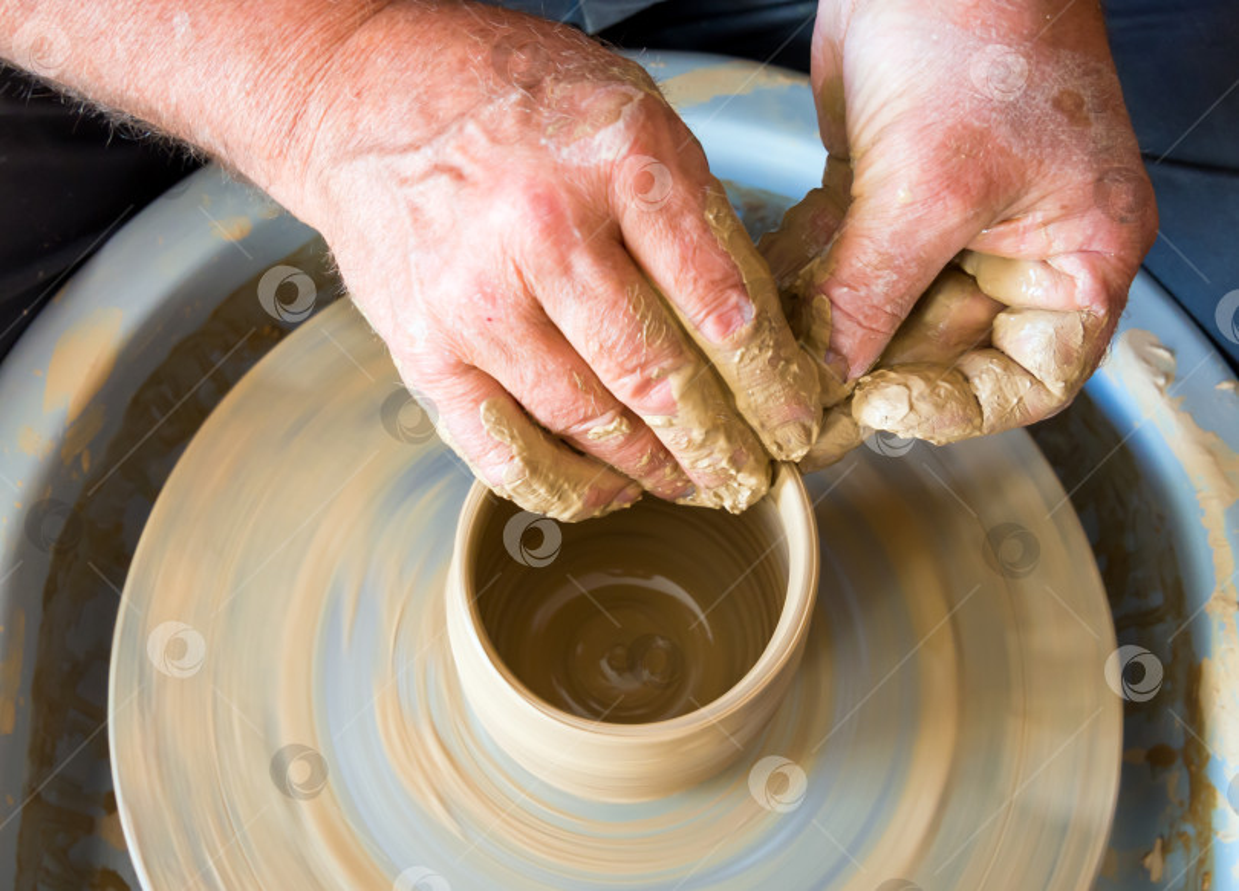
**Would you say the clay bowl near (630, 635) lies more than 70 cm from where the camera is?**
No

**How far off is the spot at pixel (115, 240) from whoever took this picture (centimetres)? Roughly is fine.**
52

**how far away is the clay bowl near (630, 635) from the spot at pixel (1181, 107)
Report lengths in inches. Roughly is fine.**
11

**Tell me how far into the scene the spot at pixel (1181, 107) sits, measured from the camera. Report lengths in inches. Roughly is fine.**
22

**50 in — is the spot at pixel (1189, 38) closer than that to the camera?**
Yes

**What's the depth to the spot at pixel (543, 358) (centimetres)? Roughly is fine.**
39

